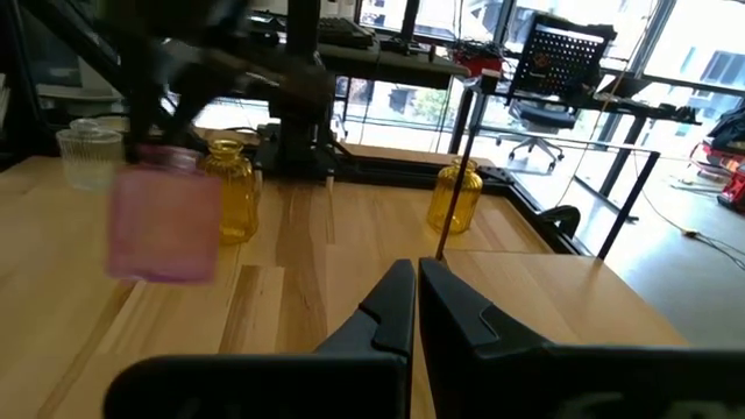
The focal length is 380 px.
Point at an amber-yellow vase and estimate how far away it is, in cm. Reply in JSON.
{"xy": [226, 164], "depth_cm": 39.2}
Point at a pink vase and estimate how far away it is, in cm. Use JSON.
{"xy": [164, 210], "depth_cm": 22.0}
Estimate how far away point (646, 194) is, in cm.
335.7
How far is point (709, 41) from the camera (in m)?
3.241
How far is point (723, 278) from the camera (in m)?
2.306
